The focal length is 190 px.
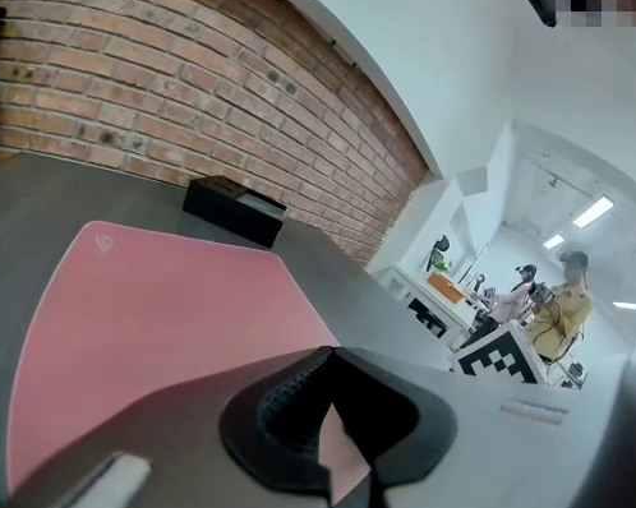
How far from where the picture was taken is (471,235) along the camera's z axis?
228.5 centimetres

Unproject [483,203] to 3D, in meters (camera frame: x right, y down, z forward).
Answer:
(1.970, -0.617, 1.817)

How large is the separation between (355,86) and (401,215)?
903 millimetres

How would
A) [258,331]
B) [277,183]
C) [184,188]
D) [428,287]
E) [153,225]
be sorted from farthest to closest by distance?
[428,287] > [277,183] > [184,188] > [153,225] > [258,331]

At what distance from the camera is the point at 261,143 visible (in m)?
0.597

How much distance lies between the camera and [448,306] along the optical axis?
0.916 meters

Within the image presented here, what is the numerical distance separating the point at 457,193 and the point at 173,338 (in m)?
1.687

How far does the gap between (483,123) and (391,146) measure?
83.6 centimetres

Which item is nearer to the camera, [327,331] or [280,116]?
[327,331]

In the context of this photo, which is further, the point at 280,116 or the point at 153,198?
the point at 280,116

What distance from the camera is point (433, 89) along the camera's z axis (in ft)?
2.067

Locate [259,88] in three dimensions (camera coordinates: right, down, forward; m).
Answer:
(-0.189, -0.518, 0.486)

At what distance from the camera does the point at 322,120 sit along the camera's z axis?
0.653 metres

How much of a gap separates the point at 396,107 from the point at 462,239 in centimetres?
257.4

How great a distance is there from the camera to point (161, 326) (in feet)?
0.592

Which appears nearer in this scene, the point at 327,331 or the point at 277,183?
the point at 327,331

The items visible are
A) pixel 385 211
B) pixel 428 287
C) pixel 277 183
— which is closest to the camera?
pixel 277 183

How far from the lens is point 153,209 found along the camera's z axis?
358 mm

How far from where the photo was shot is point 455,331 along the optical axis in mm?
843

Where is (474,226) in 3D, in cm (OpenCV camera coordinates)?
(205.4, -37.1, 208.2)

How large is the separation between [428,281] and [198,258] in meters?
1.336

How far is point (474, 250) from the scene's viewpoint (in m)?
2.942

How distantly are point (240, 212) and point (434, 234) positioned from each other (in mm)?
1424
